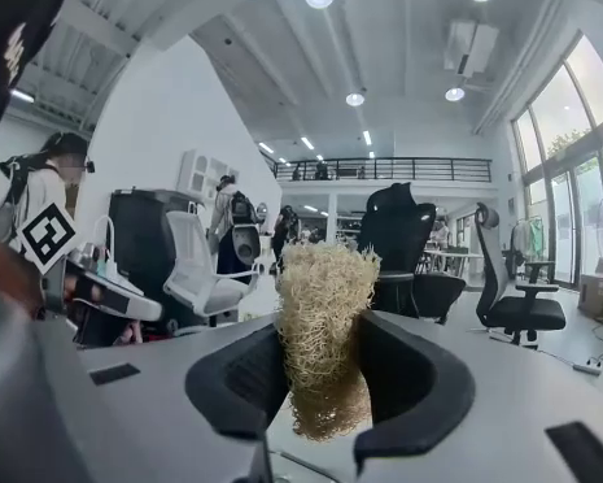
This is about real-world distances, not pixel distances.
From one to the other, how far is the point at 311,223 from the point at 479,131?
5.92 m

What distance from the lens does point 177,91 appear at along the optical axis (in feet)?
6.89

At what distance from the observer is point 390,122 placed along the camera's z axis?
15.184 feet

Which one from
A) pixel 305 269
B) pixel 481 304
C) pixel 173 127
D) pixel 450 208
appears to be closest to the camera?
pixel 305 269

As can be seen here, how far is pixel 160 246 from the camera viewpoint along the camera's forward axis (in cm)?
124.0

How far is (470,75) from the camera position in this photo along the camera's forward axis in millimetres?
2405

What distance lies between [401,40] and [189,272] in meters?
5.10

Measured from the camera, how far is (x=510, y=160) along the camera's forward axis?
2855 millimetres

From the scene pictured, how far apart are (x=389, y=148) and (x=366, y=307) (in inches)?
244.54

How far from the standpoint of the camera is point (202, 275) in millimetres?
1103

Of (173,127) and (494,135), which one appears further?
(494,135)

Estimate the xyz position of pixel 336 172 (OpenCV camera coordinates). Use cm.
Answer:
(107.7, -218.8, 582.9)

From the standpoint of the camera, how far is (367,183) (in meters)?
5.30

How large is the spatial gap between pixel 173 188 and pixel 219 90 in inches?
75.22

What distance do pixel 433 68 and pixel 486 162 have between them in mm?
2998

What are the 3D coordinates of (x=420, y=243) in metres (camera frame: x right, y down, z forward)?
(0.536, 0.020, 0.786)

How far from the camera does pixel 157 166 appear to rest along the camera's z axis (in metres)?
2.19

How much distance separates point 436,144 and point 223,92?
5462mm

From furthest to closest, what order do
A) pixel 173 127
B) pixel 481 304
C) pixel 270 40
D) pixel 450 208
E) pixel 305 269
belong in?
pixel 450 208 → pixel 270 40 → pixel 173 127 → pixel 481 304 → pixel 305 269

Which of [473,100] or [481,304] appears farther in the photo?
[473,100]

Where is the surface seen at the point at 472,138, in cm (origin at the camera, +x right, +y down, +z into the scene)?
(482.2, -284.8, 378.6)

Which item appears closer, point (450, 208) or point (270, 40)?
point (270, 40)

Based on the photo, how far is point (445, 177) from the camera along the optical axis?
426.1 centimetres
